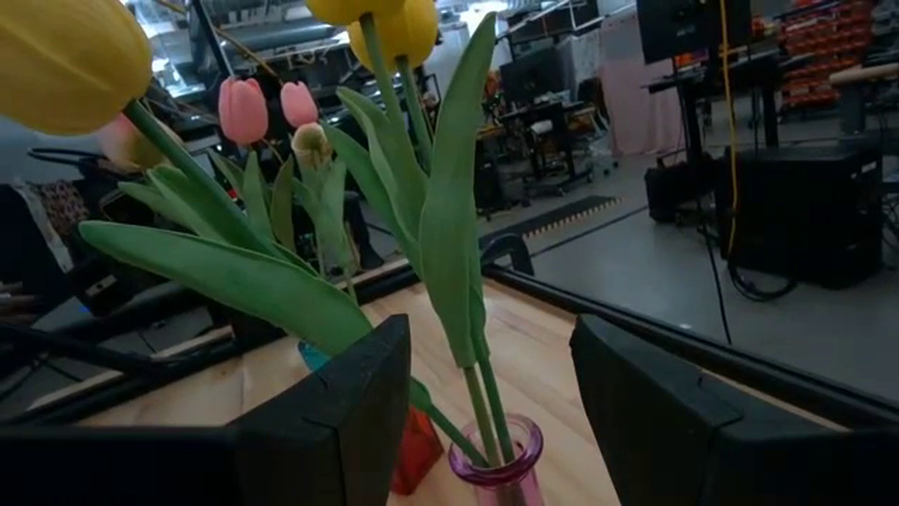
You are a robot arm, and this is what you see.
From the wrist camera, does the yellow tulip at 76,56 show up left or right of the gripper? left
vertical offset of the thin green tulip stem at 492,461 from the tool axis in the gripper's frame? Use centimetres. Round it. down: 7
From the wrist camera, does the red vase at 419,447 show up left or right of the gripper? left
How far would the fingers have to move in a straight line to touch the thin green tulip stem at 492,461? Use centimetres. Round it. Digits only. 7
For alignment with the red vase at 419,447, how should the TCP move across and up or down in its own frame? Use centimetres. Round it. left: 4, down: 21
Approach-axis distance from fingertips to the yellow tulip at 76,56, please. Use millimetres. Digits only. 9
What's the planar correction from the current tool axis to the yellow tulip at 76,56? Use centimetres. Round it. left: 9, up: 6
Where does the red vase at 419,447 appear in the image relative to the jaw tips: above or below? below
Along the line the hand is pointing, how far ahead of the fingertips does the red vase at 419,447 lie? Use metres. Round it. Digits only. 0.18
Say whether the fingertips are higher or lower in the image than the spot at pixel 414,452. higher
